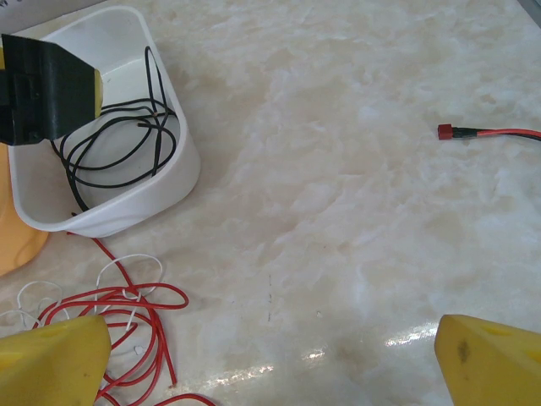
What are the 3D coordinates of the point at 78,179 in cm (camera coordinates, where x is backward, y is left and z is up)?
(-34.0, 19.8, 2.8)

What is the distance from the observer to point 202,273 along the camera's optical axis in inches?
11.56

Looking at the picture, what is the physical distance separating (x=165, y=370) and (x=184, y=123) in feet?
0.667

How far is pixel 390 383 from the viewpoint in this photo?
0.235 meters

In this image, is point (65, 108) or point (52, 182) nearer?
point (65, 108)

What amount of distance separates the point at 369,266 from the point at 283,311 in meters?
0.079

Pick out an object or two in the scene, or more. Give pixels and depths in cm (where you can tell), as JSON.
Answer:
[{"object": "red cable", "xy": [126, 322]}, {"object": "black cable", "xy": [157, 145]}, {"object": "white tray", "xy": [161, 191], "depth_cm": 28.0}, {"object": "connector", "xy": [445, 132], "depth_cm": 29.4}, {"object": "thin white cable", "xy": [38, 282]}]

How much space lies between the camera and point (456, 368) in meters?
0.086

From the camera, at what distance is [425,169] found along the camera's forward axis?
29.1cm

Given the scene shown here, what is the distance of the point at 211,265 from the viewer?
0.295 m

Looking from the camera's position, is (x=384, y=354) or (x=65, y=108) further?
(x=384, y=354)

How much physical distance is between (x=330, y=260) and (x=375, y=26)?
0.877ft

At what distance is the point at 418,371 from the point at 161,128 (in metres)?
0.322

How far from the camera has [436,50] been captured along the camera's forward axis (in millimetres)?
337

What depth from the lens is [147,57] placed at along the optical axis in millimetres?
366

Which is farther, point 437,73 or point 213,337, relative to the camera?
point 437,73

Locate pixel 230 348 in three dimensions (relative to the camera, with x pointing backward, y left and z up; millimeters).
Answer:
(-265, 32, -114)

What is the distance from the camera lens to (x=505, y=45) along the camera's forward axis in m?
0.324
